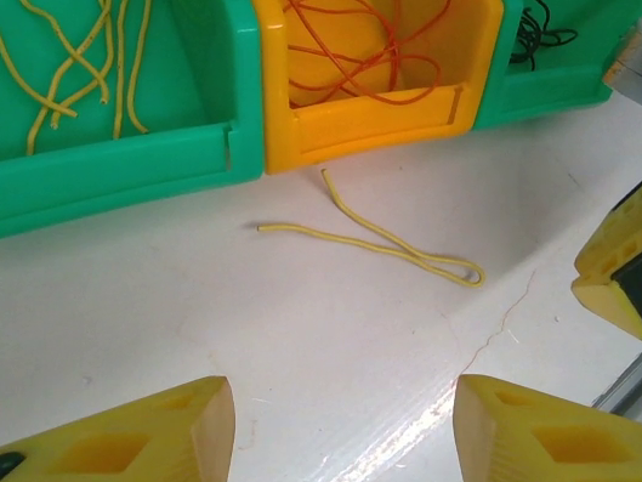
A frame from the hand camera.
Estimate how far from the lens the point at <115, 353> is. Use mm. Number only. 204
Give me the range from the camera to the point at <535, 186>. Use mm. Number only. 305
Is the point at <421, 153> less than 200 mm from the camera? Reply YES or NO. NO.
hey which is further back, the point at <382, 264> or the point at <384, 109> point at <382, 264>
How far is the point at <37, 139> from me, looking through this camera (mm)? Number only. 209
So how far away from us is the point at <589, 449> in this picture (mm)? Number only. 71
